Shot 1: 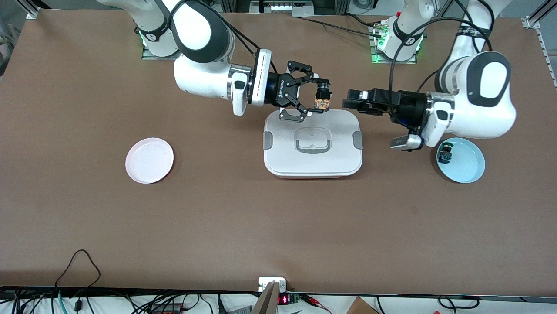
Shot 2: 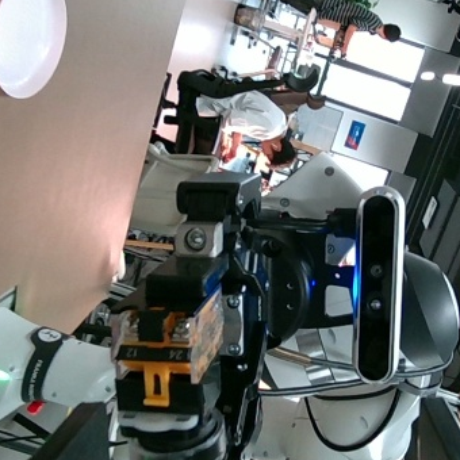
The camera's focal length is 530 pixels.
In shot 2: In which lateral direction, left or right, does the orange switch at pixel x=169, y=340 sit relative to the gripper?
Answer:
Left, I think.
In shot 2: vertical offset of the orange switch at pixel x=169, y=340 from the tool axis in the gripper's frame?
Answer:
It's 1.6 centimetres up.
